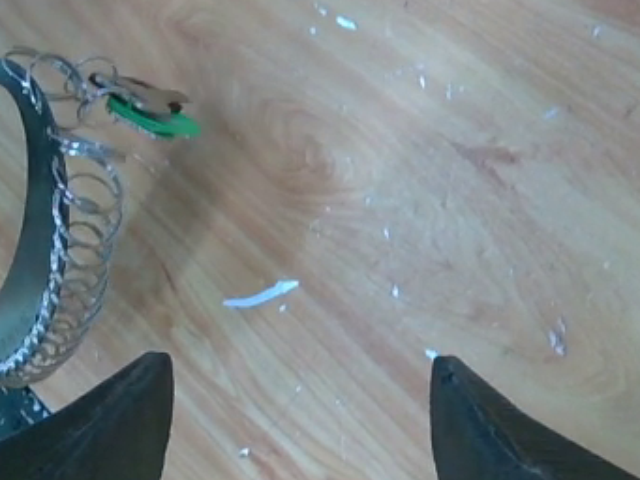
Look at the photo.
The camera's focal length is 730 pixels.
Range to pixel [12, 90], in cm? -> Around 21.8 centimetres.
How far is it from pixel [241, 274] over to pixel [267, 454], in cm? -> Around 7.1 centimetres.
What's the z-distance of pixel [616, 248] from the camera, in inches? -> Around 9.1 inches.
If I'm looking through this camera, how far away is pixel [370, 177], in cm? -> Around 26.7 centimetres.
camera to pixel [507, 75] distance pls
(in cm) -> Around 24.8 centimetres.
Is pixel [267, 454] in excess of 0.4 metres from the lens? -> No.
